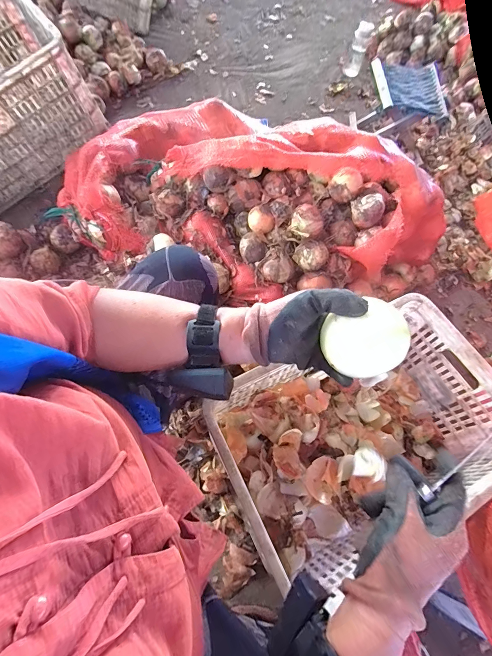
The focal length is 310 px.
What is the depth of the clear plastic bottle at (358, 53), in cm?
142.9
